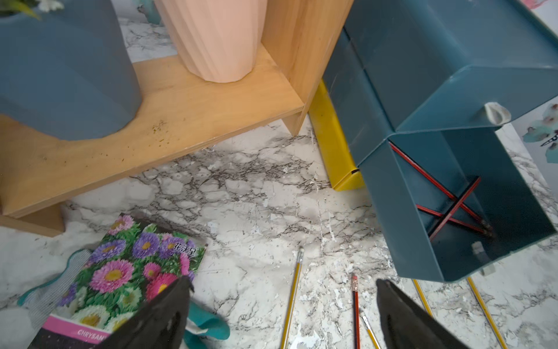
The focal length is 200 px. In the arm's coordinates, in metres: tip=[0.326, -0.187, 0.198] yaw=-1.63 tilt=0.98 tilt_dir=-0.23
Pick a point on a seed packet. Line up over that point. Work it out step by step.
Seed packet: at (130, 272)
Spot straight below the gripper: (248, 289)
Gap right in the picture ~ -0.134 m
Gap up in the picture ~ 0.017 m
Picture right, in the arm's axes = (cos(yaw), sin(yaw)) = (cos(-1.63), sin(-1.63)) = (-0.059, -0.998)
Picture up, in the arm's axes = (-sin(yaw), cos(yaw)) = (0.998, -0.059)
Move = gap right * picture right + gap up * picture up = -0.134 * (-0.059, -0.998) + 0.017 * (0.998, -0.059) = (0.025, 0.133) m
Goal = tip + move = (0.326, -0.187) + (0.025, 0.133) = (0.351, -0.054) m
Distance to move = sqrt(0.025**2 + 0.133**2) = 0.135 m
Lined up already (within 0.02 m)? 0.135 >= 0.02, so no
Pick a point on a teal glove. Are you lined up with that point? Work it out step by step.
Teal glove: at (208, 326)
Spot straight below the gripper: (248, 289)
Gap right in the picture ~ -0.043 m
Gap up in the picture ~ -0.034 m
Picture right, in the arm's axes = (cos(yaw), sin(yaw)) = (cos(-1.63), sin(-1.63)) = (-0.059, -0.998)
Picture up, in the arm's axes = (-sin(yaw), cos(yaw)) = (0.998, -0.059)
Move = gap right * picture right + gap up * picture up = -0.043 * (-0.059, -0.998) + (-0.034) * (0.998, -0.059) = (-0.031, 0.045) m
Goal = tip + move = (0.326, -0.187) + (-0.031, 0.045) = (0.295, -0.142) m
Distance to move = sqrt((-0.031)**2 + 0.045**2) = 0.055 m
Lined up (within 0.02 m)? 0.055 >= 0.02, so no
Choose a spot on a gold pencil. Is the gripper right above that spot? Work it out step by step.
Gold pencil: at (294, 290)
Spot straight below the gripper: (248, 289)
Gap right in the picture ~ 0.059 m
Gap up in the picture ~ -0.002 m
Picture right, in the arm's axes = (cos(yaw), sin(yaw)) = (cos(-1.63), sin(-1.63)) = (-0.059, -0.998)
Picture up, in the arm's axes = (-sin(yaw), cos(yaw)) = (0.998, -0.059)
Move = gap right * picture right + gap up * picture up = 0.059 * (-0.059, -0.998) + (-0.002) * (0.998, -0.059) = (-0.005, -0.059) m
Goal = tip + move = (0.326, -0.187) + (-0.005, -0.059) = (0.321, -0.246) m
Distance to move = sqrt((-0.005)**2 + (-0.059)**2) = 0.059 m
Lined up (within 0.02 m)? 0.059 >= 0.02, so no
